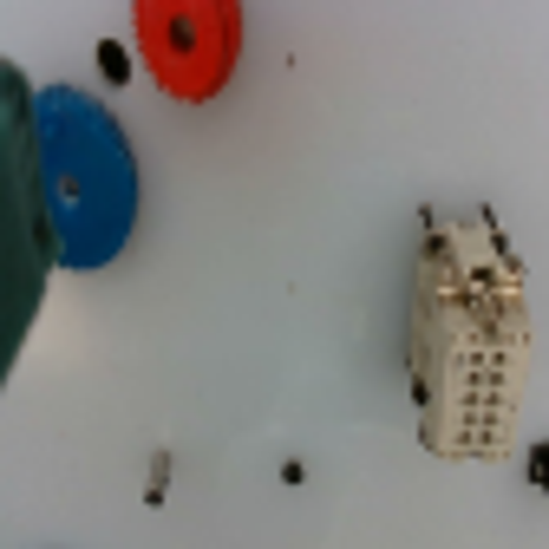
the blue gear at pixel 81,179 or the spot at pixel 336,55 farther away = blue gear at pixel 81,179
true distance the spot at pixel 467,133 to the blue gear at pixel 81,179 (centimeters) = 25
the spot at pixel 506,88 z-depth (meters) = 0.26
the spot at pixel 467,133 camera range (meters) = 0.27
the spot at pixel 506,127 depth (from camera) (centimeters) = 27
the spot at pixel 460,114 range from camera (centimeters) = 27
